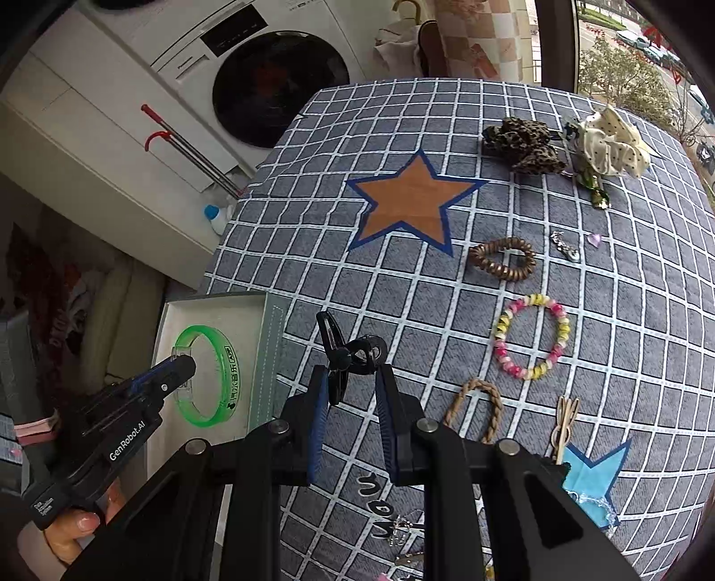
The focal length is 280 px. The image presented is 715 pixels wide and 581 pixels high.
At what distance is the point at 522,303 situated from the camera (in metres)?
0.194

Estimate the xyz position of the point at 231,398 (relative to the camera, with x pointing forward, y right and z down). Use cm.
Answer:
(16.6, -8.0, 6.3)

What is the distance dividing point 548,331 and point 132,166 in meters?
1.178

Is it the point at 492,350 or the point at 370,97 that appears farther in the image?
the point at 370,97

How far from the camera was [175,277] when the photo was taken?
3.501 ft

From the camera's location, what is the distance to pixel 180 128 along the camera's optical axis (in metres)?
0.735

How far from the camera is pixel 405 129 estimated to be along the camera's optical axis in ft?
1.053

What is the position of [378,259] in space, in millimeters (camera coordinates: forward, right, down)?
(267, 28, -45)

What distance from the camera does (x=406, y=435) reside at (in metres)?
0.071

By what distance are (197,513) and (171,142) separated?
0.997 metres

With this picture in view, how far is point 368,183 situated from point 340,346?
0.242 m

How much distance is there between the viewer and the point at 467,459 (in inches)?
2.39

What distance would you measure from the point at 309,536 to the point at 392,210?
1.141 ft

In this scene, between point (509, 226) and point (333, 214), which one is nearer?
point (509, 226)

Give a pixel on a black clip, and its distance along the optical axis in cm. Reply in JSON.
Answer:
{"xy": [353, 351], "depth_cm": 12.8}

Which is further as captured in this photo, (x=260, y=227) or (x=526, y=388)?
(x=260, y=227)

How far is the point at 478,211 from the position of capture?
24.3cm

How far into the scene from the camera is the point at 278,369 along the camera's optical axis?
26.8 cm
